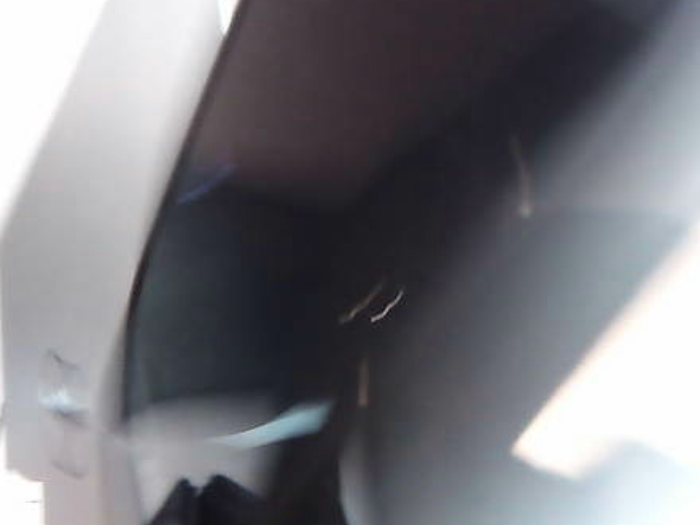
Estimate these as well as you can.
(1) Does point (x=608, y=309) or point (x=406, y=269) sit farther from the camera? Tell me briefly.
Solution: Farther: point (x=406, y=269)
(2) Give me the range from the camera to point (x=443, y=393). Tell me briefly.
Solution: Estimated at 12.1cm.
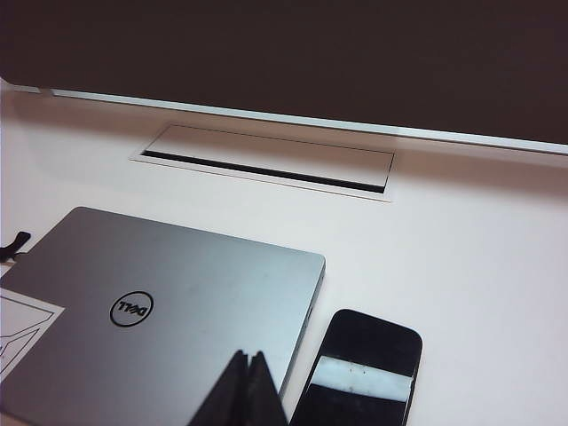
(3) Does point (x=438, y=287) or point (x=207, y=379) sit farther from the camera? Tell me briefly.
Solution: Farther: point (x=438, y=287)
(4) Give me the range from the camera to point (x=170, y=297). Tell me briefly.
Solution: Estimated at 39.1cm.
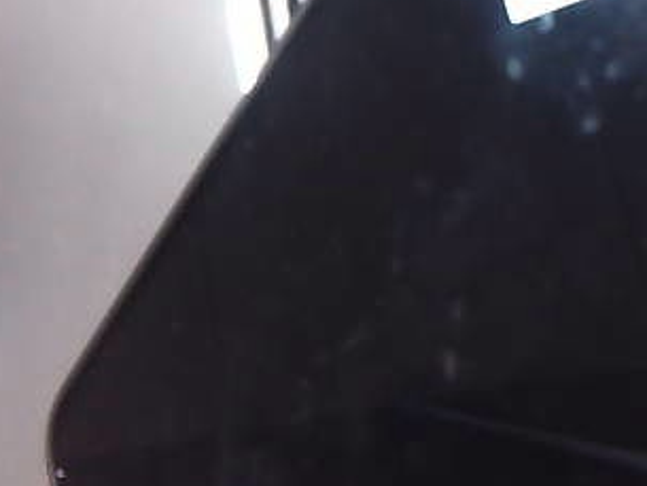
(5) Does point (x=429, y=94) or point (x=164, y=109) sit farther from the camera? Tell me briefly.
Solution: Farther: point (x=164, y=109)
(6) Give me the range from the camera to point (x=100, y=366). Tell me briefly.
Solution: Estimated at 15.8cm.
